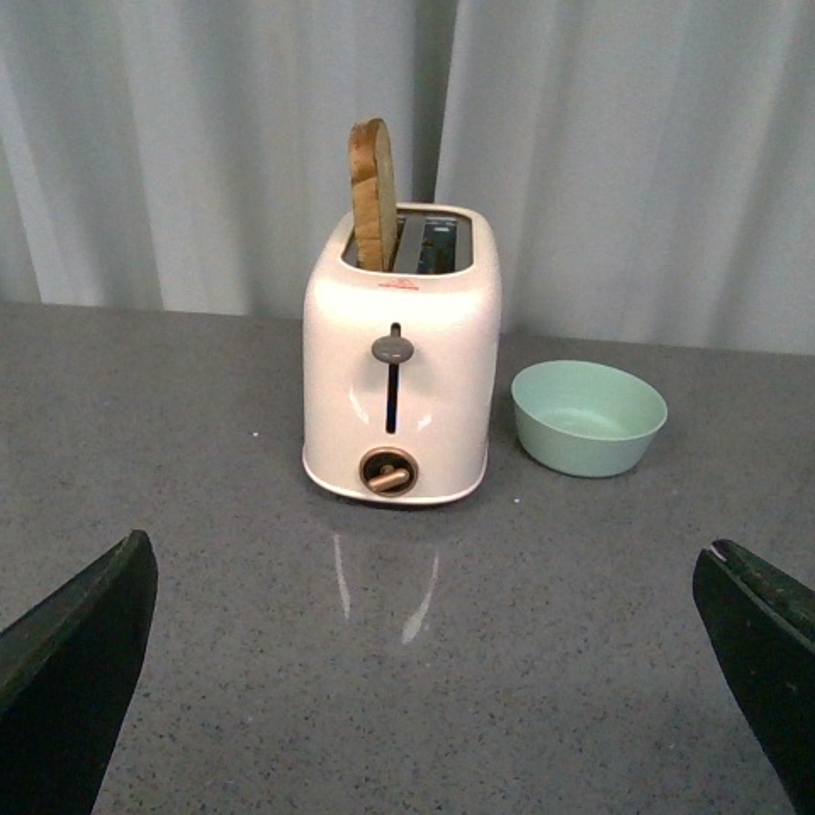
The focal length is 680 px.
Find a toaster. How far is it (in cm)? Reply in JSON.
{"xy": [399, 340], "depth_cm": 39.1}
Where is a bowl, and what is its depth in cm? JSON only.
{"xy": [588, 416], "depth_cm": 58.9}
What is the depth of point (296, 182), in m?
0.69
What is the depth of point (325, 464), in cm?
46.7
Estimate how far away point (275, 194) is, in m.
0.71
